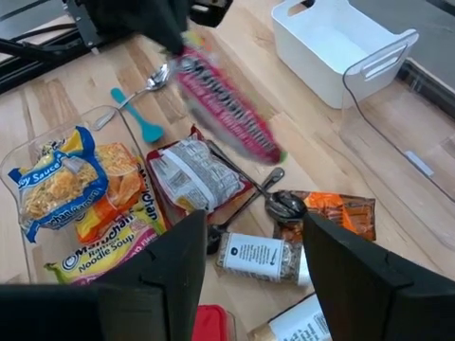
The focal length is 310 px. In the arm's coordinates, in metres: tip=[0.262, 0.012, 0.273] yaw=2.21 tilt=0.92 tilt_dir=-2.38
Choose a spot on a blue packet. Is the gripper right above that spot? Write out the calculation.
Blue packet: at (52, 185)
Where the gripper would land: (276, 314)
Offset right in the picture ≈ -0.242 m
Offset up in the picture ≈ 0.129 m
Picture right, in the arm's axes = (cos(yaw), sin(yaw)) = (cos(2.21), sin(2.21)) = (-0.597, 0.803)
Picture up, in the arm's axes = (-sin(yaw), cos(yaw)) = (-0.803, -0.597)
Move = offset right × picture right + offset up × picture up = -0.242 × (-0.597, 0.803) + 0.129 × (-0.803, -0.597) = (0.041, -0.271) m
Target = tip + move = (0.262, 0.012) + (0.041, -0.271) = (0.303, -0.259) m
Distance to move = √(0.041² + (-0.271)²) = 0.274 m
Lined up (within 0.02 m)? 0.274 ≥ 0.02, so no
